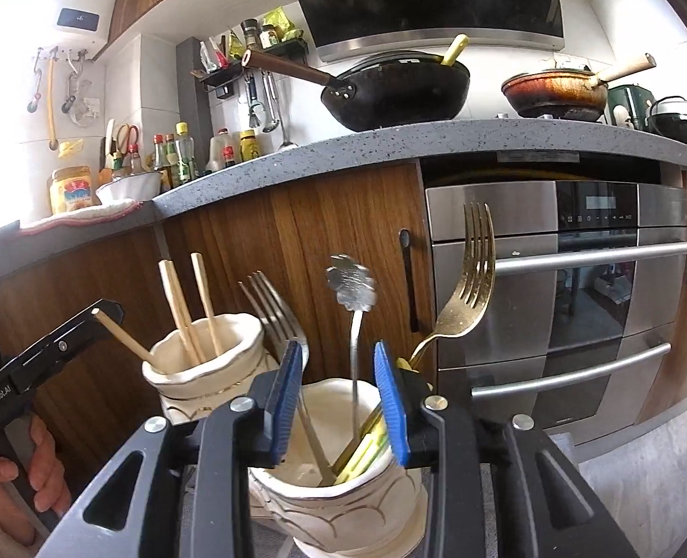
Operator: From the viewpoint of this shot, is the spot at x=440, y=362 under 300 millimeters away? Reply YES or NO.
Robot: NO.
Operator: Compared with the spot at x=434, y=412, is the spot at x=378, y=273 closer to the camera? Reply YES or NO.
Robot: NO.
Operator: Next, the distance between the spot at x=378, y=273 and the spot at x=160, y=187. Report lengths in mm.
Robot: 655 millimeters.
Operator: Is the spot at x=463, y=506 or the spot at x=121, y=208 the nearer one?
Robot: The spot at x=463, y=506.
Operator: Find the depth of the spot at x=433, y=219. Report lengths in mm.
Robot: 373 millimeters.
